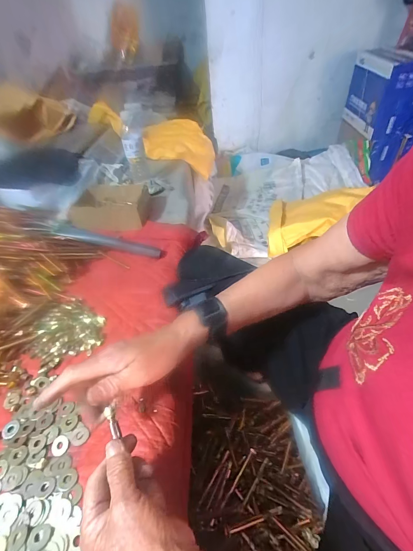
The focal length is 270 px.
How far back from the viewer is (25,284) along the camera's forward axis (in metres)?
0.553

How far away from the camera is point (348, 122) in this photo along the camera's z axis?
1.877m

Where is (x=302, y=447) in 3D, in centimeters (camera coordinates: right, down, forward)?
(16.5, 29.4, 47.1)

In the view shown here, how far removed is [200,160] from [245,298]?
961 millimetres

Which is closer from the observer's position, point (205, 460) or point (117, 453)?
point (117, 453)

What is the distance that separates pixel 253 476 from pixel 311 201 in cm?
107.9

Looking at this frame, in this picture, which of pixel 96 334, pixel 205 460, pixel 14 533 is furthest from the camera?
pixel 205 460

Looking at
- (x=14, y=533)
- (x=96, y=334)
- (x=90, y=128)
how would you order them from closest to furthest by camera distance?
(x=14, y=533) → (x=96, y=334) → (x=90, y=128)

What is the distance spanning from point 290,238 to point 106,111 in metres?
0.890

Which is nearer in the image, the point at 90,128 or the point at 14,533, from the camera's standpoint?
the point at 14,533

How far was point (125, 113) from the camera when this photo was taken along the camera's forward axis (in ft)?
6.863

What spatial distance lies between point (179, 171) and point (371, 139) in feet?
3.516

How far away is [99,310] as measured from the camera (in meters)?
0.508

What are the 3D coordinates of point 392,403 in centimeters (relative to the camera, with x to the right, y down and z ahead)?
(15.9, 11.0, 23.5)

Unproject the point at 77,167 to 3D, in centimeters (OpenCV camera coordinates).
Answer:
(-38.4, -32.0, 81.6)

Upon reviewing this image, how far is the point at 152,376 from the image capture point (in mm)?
282

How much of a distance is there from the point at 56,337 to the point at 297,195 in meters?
1.525

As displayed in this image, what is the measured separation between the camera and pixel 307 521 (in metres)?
0.488

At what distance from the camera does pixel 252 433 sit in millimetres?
630

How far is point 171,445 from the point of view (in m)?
0.341

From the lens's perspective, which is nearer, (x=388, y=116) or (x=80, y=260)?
(x=80, y=260)

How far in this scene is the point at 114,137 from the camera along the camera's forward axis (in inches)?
41.18

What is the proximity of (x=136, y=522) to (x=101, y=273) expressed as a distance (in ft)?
1.512
